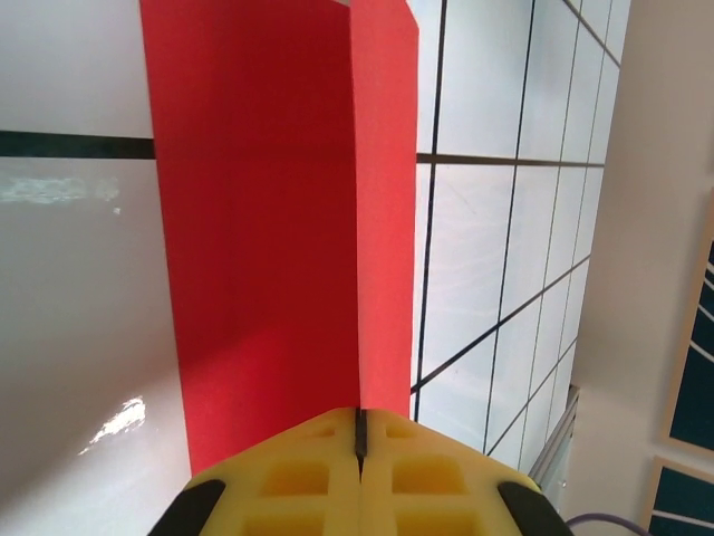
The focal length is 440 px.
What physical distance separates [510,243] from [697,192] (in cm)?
36.5

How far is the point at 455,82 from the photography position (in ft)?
0.59

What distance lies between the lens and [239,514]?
0.06 m

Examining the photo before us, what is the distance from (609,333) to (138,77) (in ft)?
2.05

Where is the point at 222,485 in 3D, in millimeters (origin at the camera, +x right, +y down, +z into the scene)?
(-19, 31, 63)

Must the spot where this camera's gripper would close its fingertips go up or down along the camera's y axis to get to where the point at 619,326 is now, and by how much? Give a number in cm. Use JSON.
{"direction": "down", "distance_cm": 3.8}

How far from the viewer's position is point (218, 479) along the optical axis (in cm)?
6.5

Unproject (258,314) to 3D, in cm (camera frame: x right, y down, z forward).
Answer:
(-2.0, 0.9, 9.3)

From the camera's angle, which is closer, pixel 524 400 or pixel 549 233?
pixel 549 233

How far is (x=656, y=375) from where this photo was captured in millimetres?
550

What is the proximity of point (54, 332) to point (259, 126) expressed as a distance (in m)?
0.05

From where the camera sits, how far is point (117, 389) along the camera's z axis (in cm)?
9.0

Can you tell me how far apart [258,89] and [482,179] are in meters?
0.16

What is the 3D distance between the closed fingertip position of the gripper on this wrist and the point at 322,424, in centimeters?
1.5

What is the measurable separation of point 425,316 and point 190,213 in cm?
12.7

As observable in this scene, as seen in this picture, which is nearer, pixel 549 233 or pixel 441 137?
pixel 441 137

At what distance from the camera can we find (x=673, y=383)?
0.54 metres

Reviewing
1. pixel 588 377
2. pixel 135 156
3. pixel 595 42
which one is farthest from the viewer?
pixel 588 377

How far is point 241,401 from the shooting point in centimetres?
9.9

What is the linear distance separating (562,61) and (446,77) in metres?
0.17

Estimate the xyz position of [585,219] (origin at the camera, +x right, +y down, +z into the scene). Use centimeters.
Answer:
(23.4, -5.2, 44.6)

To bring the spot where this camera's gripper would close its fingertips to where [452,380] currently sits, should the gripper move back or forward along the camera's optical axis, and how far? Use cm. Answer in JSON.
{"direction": "forward", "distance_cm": 13.9}

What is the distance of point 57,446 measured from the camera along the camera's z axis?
8.2 cm

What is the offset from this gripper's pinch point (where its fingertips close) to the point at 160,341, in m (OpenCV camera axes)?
(-0.044, -0.019, 0.002)

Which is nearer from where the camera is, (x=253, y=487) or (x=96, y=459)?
(x=253, y=487)

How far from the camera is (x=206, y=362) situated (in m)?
0.10

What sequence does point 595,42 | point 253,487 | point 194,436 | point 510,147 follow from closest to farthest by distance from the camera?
1. point 253,487
2. point 194,436
3. point 510,147
4. point 595,42
